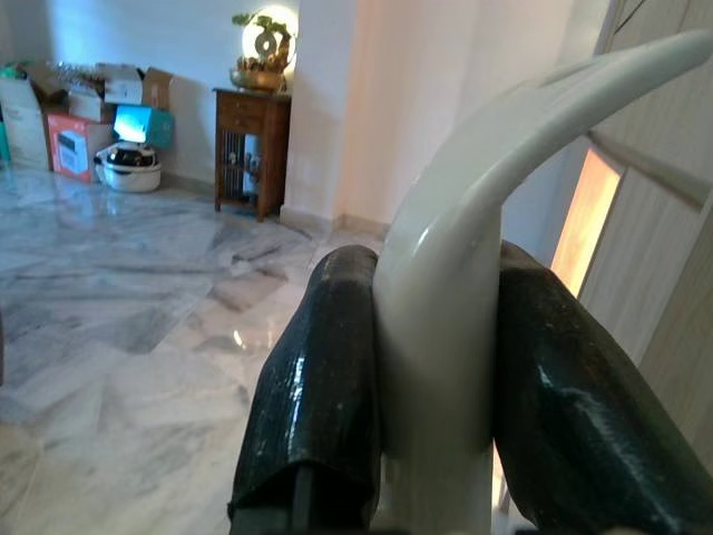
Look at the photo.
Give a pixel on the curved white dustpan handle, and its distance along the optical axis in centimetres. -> <479, 245>, 6 centimetres
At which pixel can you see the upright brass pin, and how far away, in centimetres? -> I don't see any upright brass pin in this image.
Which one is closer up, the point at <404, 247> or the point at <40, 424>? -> The point at <404, 247>.
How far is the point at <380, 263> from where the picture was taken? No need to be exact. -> Close to 7 centimetres.
